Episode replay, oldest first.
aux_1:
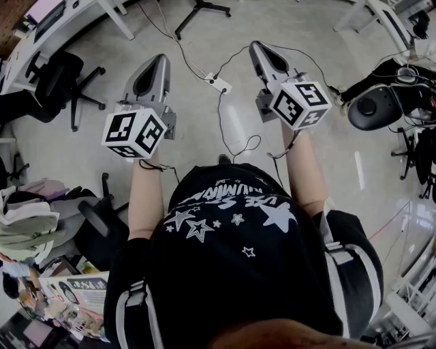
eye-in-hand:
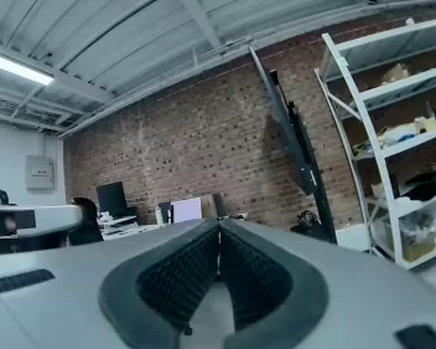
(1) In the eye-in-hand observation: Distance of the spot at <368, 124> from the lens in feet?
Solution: 3.4 ft
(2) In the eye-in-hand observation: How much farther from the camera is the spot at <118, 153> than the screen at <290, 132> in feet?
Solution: 6.4 ft
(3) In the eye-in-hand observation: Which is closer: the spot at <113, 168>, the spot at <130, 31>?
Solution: the spot at <130, 31>
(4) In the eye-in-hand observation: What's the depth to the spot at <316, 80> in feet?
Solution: 5.5 ft
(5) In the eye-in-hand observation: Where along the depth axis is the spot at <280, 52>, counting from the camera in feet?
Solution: 5.8 ft
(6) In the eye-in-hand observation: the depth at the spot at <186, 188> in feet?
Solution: 7.4 ft
